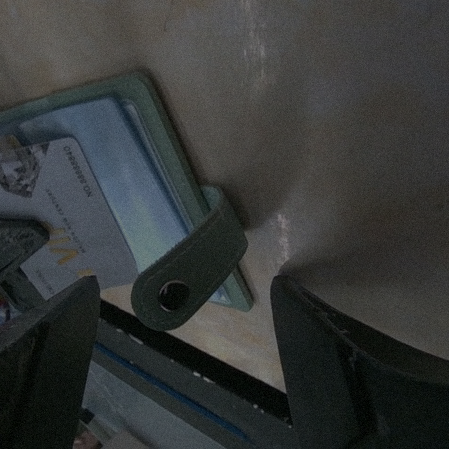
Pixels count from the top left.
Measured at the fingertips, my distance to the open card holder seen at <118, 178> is 4.8 centimeters.
